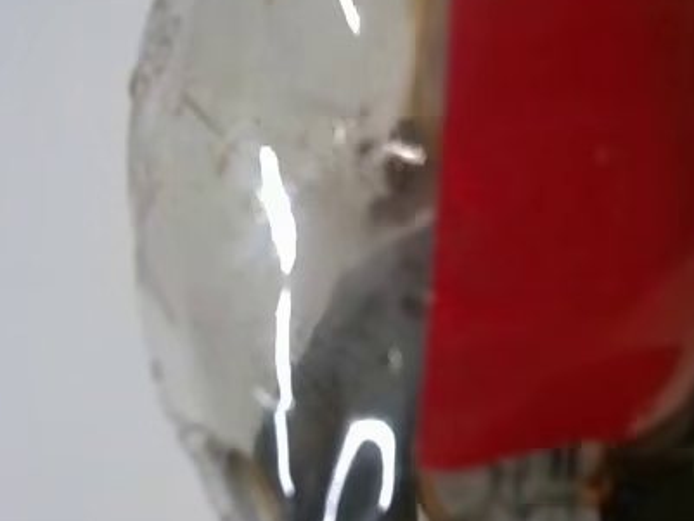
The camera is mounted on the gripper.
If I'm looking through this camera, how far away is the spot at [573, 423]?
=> 134 mm
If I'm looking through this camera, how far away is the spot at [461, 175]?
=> 160 mm
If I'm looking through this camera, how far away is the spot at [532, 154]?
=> 170 mm
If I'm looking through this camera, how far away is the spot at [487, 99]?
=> 166 mm
